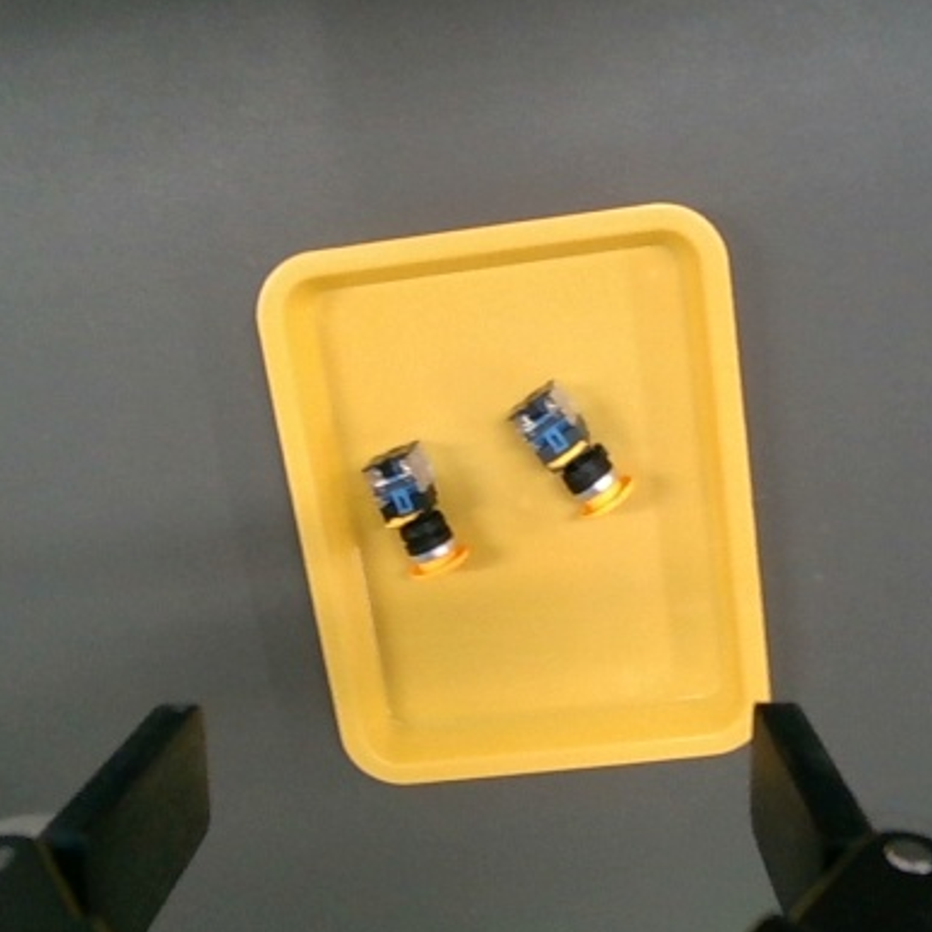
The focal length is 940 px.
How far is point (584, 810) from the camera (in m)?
0.615
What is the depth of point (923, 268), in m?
0.528
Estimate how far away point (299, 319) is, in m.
0.541
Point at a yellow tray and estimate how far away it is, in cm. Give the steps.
Position in the image: (588, 639)
Edge pixels: (484, 229), (555, 769)
Span in the image = sqrt((555 - 484)**2 + (769 - 229)**2) = 545 px
Real span ~ 33.3 cm
Distance = focal length * real span / span in the image = 940 * 33.3 / 545 = 57.4 cm
